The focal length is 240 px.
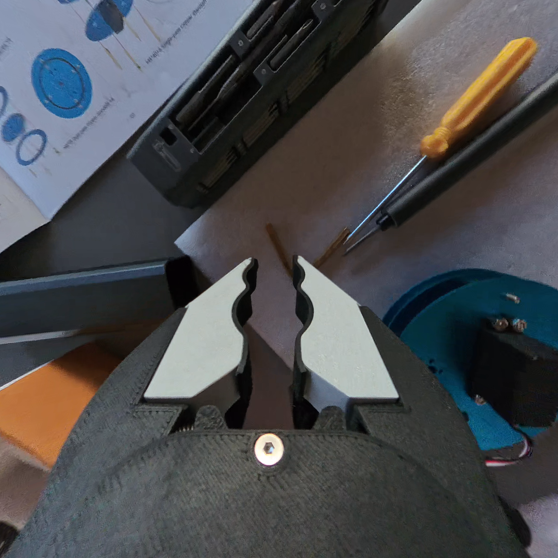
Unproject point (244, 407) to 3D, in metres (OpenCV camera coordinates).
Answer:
(-0.032, 0.116, 0.216)

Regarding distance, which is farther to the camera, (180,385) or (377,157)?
(377,157)

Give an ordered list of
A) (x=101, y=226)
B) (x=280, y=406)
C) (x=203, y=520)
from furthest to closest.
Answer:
(x=280, y=406), (x=101, y=226), (x=203, y=520)

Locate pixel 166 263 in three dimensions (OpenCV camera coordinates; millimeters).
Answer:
(-71, -10, 152)

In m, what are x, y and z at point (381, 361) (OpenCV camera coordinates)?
(0.031, 0.025, 0.073)

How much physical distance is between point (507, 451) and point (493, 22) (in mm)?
320

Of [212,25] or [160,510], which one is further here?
[212,25]

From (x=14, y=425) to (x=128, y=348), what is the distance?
8.2 cm

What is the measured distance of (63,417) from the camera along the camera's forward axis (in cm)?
15.0

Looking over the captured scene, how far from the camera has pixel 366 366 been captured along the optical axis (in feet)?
0.23

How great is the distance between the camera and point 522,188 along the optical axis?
0.534 ft

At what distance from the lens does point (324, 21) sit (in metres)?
0.12

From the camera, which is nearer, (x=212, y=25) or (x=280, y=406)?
(x=212, y=25)

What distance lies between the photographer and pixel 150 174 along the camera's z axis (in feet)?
0.46

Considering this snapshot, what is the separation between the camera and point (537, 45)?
0.436 ft

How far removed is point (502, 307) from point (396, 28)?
0.581 feet

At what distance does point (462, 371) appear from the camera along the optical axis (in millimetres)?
152

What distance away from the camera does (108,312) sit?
0.15 m

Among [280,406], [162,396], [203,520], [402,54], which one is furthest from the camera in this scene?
[280,406]

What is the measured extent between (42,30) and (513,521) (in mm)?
523

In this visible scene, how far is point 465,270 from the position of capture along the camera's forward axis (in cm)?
16.1

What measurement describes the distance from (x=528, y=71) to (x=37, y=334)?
355 mm
